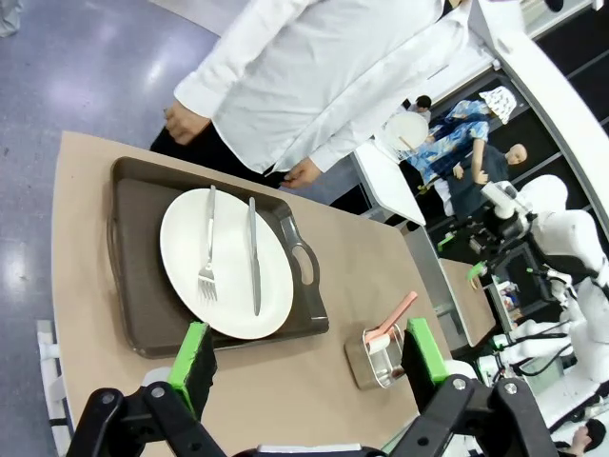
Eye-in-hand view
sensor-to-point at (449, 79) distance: 167.9 inches
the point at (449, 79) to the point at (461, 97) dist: 12.5 inches
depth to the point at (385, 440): 24.5 inches
